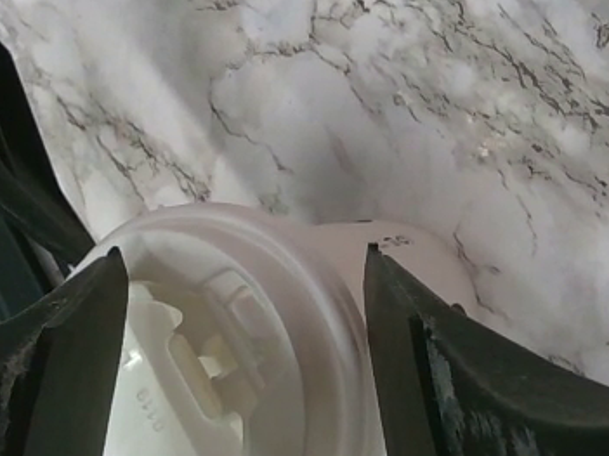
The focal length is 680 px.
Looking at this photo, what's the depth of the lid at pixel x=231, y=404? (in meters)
0.145 m.

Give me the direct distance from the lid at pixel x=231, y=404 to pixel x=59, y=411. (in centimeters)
4.9 cm.

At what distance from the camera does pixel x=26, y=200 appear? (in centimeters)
17.1 cm.

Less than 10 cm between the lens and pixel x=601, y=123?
No.

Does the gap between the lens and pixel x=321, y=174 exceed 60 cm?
No.

